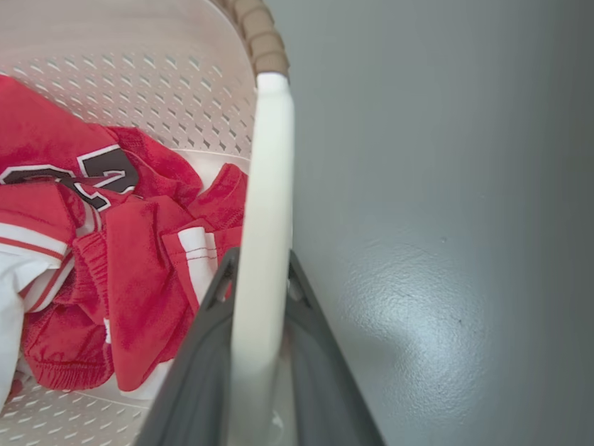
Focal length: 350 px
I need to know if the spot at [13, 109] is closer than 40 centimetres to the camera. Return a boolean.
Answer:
True
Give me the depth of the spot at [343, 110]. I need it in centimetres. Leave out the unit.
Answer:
26.9
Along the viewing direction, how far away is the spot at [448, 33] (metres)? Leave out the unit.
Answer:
0.266
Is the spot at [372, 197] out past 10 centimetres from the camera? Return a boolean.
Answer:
True
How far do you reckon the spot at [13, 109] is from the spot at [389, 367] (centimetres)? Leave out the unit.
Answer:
27.8
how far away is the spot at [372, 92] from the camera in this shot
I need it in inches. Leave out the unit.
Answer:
10.6
